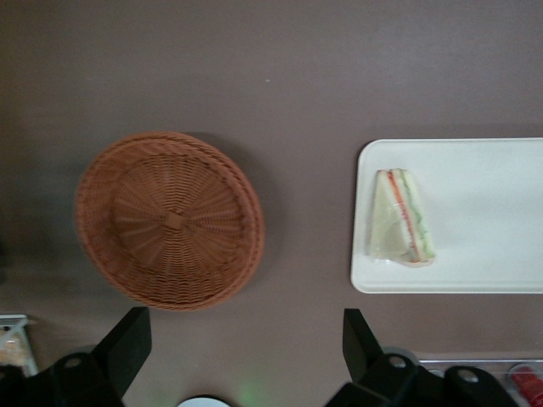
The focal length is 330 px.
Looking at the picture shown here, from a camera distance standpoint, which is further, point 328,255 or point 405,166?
point 328,255

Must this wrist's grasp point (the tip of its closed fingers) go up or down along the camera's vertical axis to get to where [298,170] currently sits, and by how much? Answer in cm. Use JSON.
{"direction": "up", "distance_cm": 11.2}

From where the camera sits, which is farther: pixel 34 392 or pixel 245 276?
pixel 245 276

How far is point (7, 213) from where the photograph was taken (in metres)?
0.566

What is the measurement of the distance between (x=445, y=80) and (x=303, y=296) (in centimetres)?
41.3

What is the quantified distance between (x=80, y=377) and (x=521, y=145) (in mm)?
606

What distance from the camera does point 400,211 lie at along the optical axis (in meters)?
0.478

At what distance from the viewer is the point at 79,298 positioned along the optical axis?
61.5 cm

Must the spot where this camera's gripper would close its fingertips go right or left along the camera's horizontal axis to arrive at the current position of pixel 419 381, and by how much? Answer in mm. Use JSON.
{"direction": "right", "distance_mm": 56}

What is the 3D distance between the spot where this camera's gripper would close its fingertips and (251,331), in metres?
0.494

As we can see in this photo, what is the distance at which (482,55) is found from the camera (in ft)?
1.509

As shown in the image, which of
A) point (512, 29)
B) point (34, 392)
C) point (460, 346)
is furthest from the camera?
point (460, 346)

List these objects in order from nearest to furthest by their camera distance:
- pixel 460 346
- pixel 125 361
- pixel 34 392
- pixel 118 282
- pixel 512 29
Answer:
pixel 34 392 → pixel 125 361 → pixel 512 29 → pixel 118 282 → pixel 460 346

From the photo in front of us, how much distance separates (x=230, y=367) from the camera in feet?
2.139

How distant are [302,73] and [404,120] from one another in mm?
168

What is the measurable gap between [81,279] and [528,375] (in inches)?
32.79

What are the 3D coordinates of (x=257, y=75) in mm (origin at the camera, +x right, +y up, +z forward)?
(-24, 193, 480)

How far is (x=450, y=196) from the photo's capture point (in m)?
0.525

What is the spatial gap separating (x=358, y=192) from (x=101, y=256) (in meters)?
0.428

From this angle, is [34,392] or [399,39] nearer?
[34,392]

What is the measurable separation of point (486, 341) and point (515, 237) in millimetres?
209

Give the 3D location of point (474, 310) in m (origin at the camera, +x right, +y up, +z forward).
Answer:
(0.362, -0.185, 0.589)

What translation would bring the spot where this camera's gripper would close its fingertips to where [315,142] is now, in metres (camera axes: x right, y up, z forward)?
(0.076, 0.154, 0.343)

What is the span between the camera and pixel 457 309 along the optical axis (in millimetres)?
589

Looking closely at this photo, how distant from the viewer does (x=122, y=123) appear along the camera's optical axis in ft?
1.670

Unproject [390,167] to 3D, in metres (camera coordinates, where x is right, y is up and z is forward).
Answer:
(0.183, 0.063, 0.514)

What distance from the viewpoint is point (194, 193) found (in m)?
0.521
